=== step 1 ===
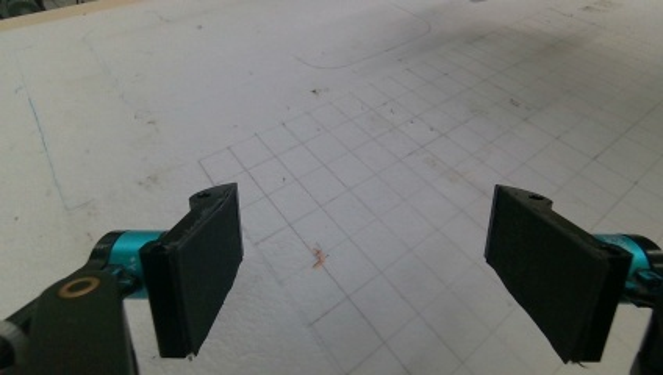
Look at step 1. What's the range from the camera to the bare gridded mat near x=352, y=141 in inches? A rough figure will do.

8 in

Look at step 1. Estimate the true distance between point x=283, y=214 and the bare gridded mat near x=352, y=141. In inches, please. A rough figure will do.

3 in

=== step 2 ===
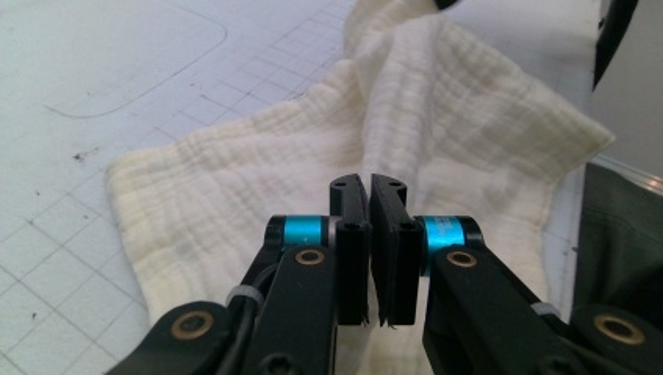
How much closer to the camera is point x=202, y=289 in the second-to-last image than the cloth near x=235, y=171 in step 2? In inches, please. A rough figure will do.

5 in

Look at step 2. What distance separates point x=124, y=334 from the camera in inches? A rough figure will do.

5 in

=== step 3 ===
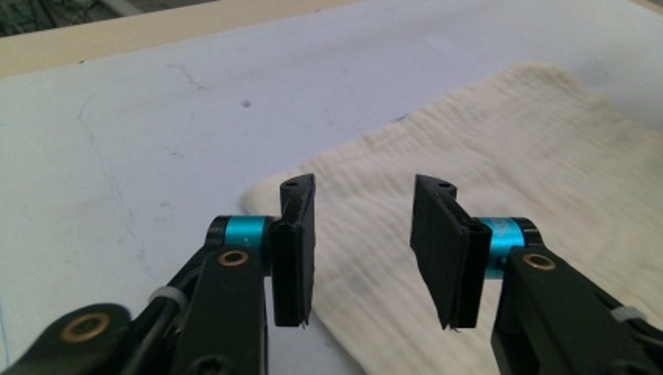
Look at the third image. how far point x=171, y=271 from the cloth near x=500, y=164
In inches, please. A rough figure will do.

8 in

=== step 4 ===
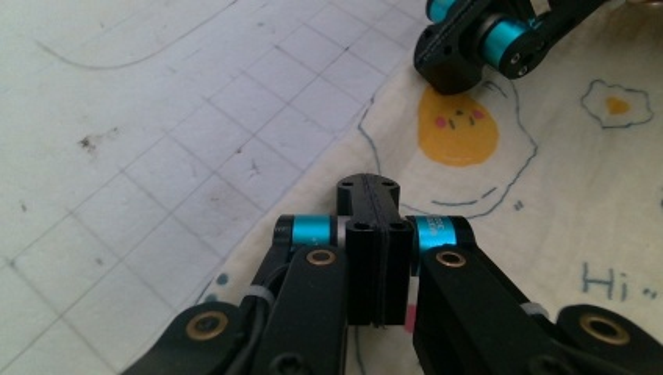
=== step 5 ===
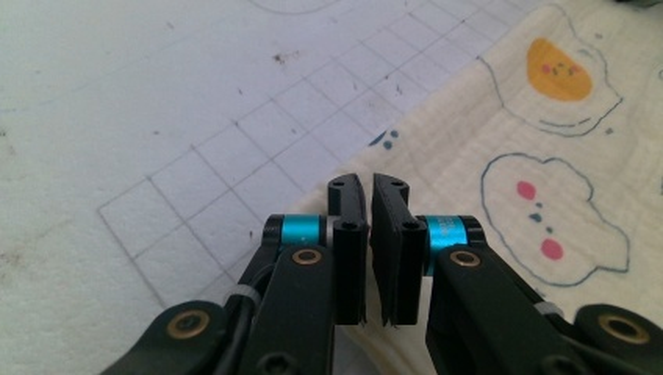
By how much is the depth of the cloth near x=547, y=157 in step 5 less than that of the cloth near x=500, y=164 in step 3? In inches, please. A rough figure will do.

3 in

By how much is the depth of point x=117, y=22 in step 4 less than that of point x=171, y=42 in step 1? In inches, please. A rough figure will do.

6 in

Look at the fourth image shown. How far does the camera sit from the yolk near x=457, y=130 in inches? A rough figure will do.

5 in

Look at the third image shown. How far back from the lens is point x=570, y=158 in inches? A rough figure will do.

9 in

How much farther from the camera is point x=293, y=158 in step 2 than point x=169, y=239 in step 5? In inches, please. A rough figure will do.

3 in

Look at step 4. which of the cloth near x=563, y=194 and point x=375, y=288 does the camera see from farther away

the cloth near x=563, y=194

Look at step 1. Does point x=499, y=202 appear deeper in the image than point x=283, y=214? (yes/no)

no

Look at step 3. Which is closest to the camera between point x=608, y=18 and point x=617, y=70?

point x=617, y=70

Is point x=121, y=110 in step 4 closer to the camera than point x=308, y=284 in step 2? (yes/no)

no

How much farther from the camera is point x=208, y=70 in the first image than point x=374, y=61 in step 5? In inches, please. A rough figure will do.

4 in

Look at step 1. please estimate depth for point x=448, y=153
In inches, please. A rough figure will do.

8 in

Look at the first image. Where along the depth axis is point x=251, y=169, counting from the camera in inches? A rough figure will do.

8 in

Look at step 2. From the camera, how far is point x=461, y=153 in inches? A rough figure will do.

8 in

